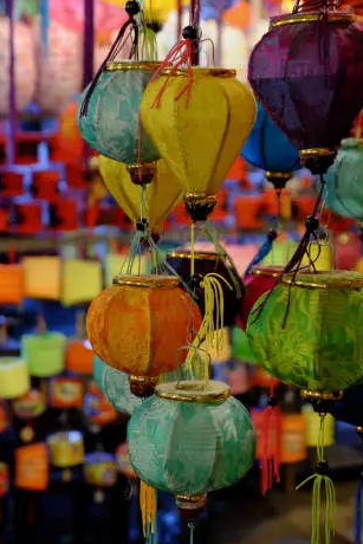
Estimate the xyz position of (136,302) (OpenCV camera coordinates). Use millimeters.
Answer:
(-36, 24, 770)

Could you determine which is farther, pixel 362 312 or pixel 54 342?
pixel 54 342

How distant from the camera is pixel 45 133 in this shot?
2661 mm

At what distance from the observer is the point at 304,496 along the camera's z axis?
11.4 ft

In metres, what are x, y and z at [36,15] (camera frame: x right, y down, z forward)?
(-0.39, -0.68, 2.54)

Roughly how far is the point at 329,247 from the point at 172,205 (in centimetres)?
14

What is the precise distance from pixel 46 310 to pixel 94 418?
638 mm

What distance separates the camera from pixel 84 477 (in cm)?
305

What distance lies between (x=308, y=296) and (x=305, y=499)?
9.41 ft

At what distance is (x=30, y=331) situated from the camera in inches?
123

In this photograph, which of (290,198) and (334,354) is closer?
(334,354)

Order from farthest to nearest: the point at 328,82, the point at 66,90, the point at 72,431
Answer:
1. the point at 72,431
2. the point at 66,90
3. the point at 328,82

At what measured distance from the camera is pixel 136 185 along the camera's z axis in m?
0.83

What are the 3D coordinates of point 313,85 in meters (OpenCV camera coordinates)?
(0.10, -0.14, 0.70)

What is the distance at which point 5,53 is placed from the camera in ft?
7.87

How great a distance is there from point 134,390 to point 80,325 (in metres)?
2.11

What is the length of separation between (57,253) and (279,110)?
7.40ft

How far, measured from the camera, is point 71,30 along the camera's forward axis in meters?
2.46

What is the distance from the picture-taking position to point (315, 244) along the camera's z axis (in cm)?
81

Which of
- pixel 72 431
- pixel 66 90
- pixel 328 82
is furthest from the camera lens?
pixel 72 431

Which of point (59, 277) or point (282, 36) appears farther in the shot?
point (59, 277)

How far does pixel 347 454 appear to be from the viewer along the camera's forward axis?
3524 mm

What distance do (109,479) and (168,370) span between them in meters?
2.29
